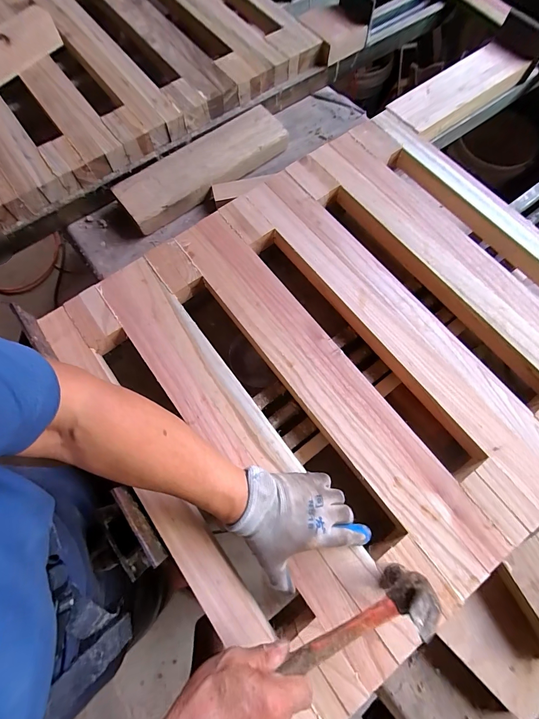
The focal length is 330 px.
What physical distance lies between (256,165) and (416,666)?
0.971 metres

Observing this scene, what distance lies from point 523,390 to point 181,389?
1.975 feet

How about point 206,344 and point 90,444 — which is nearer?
point 90,444

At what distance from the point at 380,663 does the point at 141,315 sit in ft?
1.940

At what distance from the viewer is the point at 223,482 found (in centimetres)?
37.7

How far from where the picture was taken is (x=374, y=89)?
4.982 ft

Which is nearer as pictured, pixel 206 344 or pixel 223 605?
pixel 223 605

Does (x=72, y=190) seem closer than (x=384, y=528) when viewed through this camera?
No

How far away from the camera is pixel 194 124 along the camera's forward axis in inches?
28.80

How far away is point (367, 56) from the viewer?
34.15 inches

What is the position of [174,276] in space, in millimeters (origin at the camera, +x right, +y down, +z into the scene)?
(-171, -150, 581)

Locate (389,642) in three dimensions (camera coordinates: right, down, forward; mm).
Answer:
(148, 352, 422)

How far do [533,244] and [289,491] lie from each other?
2.075 feet

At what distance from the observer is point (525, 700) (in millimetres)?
457

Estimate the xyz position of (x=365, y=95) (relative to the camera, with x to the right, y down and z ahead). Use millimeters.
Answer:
(447, -1238, 1535)

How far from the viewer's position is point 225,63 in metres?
0.747

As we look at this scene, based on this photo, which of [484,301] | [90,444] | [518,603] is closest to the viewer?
[90,444]

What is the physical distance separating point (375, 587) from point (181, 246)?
60.5 cm

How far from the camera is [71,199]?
70.1cm

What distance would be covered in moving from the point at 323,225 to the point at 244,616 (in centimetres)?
61.9

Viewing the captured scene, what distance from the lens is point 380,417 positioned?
1.669 ft

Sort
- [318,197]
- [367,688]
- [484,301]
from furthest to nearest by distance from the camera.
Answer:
1. [318,197]
2. [484,301]
3. [367,688]

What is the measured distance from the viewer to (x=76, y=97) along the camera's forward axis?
2.445 feet
